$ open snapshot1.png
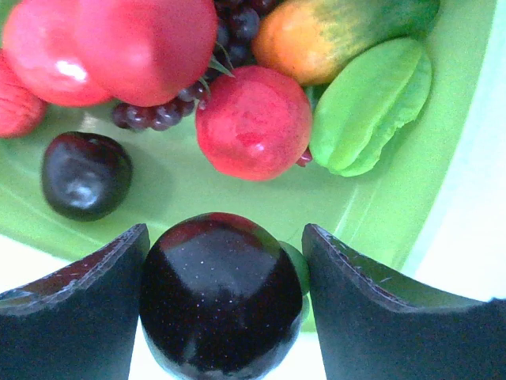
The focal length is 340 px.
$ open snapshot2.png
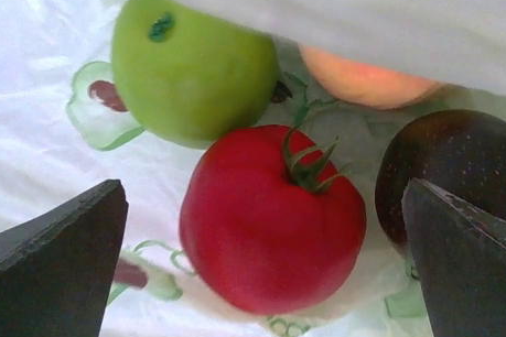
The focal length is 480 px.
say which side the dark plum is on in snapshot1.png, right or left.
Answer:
left
